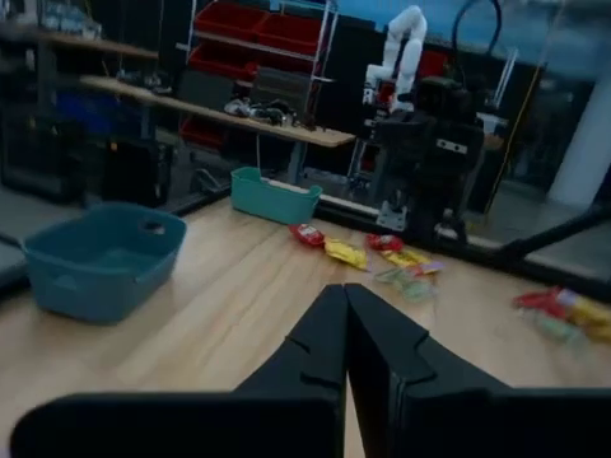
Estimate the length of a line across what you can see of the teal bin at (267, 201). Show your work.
True span ≈ 14.4 cm
Edges: (232, 185), (313, 208)
Apparent span = √((313 − 232)² + (208 − 185)²) = 84 px
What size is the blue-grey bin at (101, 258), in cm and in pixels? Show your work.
True span ≈ 16.1 cm
Edges: (35, 296), (185, 229)
Apparent span = √((185 − 35)² + (296 − 229)²) = 164 px
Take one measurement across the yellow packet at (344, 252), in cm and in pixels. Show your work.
True span ≈ 6.9 cm
Edges: (324, 244), (366, 262)
Apparent span = √((366 − 324)² + (262 − 244)²) = 46 px
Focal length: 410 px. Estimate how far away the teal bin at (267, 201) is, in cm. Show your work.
Depth = focal length × true span ÷ apparent span = 410 × 14.4 ÷ 84 = 70.3 cm
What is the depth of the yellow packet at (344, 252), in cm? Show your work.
Depth = focal length × true span ÷ apparent span = 410 × 6.9 ÷ 46 = 61.5 cm
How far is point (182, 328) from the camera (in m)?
0.381
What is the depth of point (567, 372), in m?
0.454
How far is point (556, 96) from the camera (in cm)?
400.0
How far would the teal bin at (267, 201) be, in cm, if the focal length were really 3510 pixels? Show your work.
Depth = focal length × true span ÷ apparent span = 3510 × 14.4 ÷ 84 = 601.7 cm
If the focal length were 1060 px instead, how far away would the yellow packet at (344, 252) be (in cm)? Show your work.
Depth = focal length × true span ÷ apparent span = 1060 × 6.9 ÷ 46 = 159.0 cm
